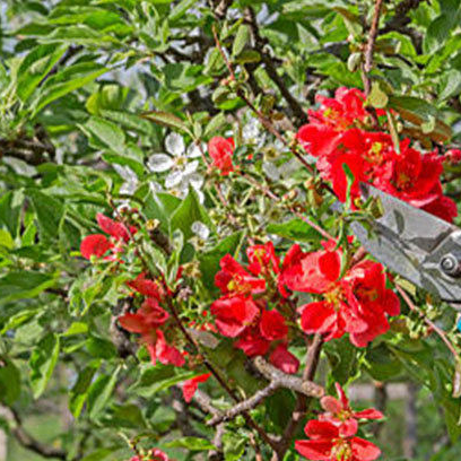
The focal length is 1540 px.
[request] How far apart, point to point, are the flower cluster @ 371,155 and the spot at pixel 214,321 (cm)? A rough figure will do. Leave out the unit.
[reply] 11
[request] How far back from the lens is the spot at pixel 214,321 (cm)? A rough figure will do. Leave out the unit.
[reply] 76
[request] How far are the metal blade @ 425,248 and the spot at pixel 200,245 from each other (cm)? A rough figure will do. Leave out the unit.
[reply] 12
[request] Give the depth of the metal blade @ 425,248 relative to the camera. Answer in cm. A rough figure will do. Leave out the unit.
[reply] 75
